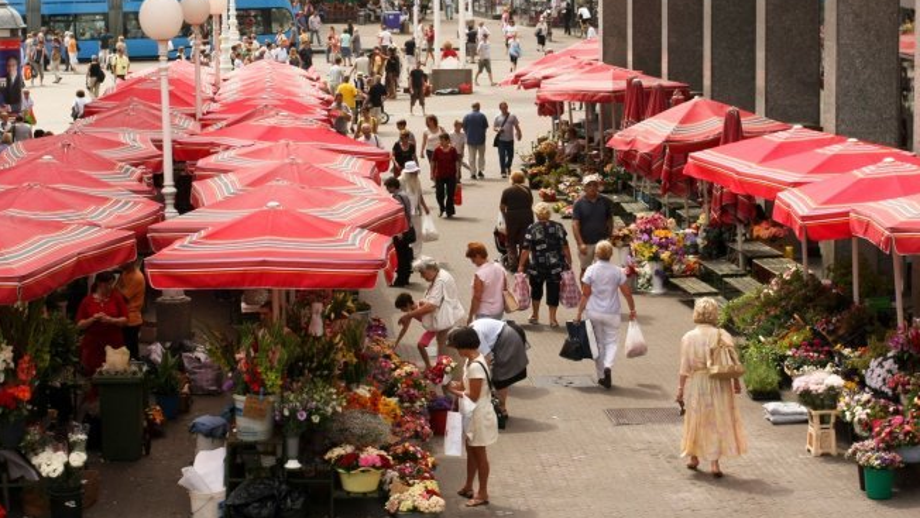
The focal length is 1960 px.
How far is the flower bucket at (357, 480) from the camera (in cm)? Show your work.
Edges: (338, 478), (383, 473)
Real size ~ 34.5 cm
Apparent size = sqrt((383 - 338)**2 + (478 - 473)**2) = 45 px
Distance = focal length * real size / apparent size = 1960 * 34.5 / 45 = 1502.7 cm
